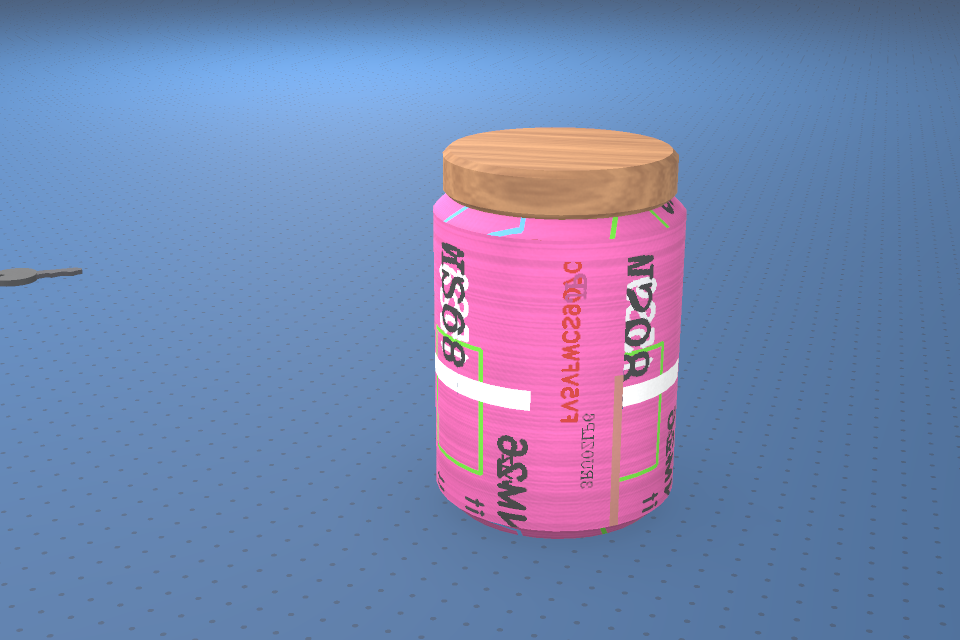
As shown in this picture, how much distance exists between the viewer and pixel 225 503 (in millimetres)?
439

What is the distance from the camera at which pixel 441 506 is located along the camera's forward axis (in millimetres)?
437

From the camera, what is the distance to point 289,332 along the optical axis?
60.8 cm

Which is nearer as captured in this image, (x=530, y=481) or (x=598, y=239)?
(x=598, y=239)

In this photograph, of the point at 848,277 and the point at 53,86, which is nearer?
the point at 848,277

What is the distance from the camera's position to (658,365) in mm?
404

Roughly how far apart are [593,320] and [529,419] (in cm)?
3.8

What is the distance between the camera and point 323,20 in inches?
80.51

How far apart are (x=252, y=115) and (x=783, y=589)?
0.903 m

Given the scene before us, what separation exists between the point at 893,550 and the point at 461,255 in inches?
6.61

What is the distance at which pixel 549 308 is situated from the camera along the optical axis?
38.4 cm

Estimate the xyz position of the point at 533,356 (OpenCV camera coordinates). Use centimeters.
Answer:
(1.6, 1.1, 38.9)

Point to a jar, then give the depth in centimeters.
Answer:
[557,328], 38.5 centimeters

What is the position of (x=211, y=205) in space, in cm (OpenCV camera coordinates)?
(-18.0, -7.7, 85.2)

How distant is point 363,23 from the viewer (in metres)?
1.999

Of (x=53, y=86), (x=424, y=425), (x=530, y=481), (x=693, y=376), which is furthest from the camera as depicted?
(x=53, y=86)

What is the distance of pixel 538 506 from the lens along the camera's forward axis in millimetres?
405
